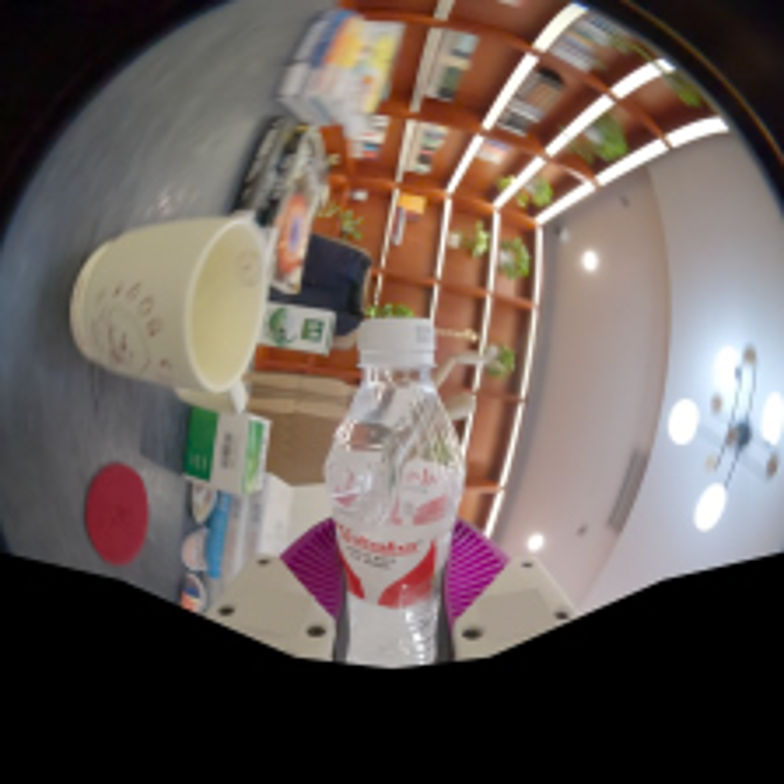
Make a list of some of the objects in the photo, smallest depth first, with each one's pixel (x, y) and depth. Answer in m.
cream mug: [180, 306], 0.089 m
green white box: [225, 453], 0.268 m
book stack: [285, 187], 0.297 m
green white box: [309, 330], 0.351 m
book stack: [428, 138], 1.541 m
green potted plant: [351, 222], 2.184 m
green potted plant: [512, 260], 2.218 m
green potted plant: [477, 243], 2.226 m
green potted plant: [498, 358], 2.330 m

